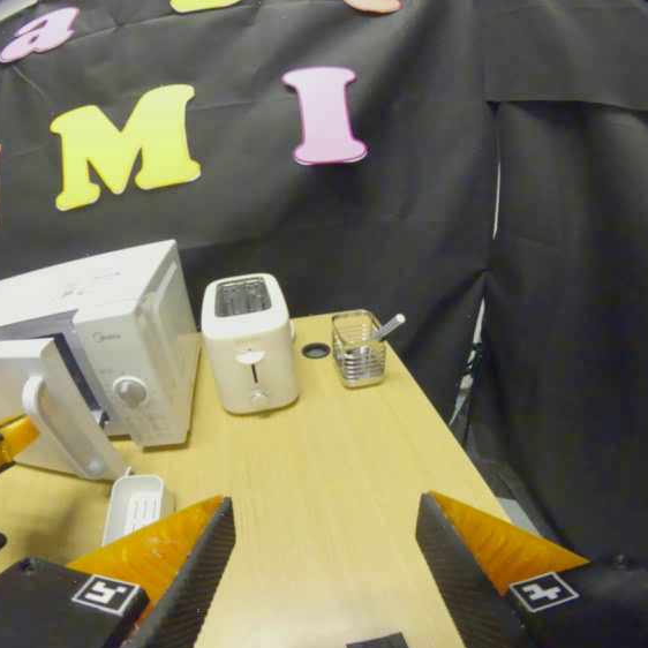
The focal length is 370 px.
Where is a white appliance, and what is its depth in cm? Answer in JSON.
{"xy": [242, 311], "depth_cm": 52.9}
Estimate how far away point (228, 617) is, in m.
0.276
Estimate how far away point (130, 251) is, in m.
0.552
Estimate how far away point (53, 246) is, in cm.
69.4
